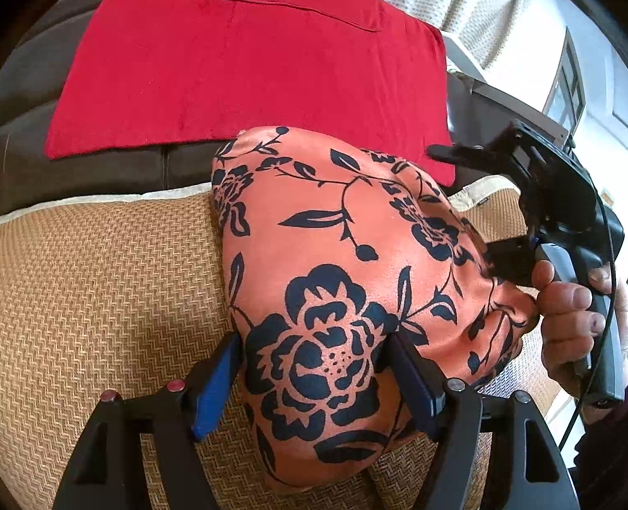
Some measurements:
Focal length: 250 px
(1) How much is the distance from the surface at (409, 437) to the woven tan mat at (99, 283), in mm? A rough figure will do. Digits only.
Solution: 260
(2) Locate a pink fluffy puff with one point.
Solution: Not in this picture.
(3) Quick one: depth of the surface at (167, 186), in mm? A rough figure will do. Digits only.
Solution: 331
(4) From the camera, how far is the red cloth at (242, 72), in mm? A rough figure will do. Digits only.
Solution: 321
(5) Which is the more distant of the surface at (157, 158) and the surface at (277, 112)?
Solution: surface at (277, 112)
